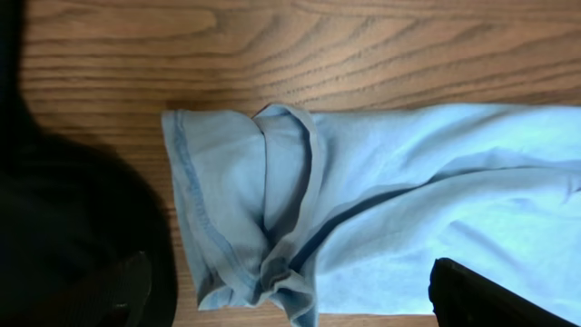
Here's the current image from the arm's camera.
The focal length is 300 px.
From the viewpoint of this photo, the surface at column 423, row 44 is 19.8 centimetres away.
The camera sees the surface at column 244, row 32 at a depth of 18.5 centimetres.
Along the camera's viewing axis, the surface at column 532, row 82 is 21.2 centimetres out.
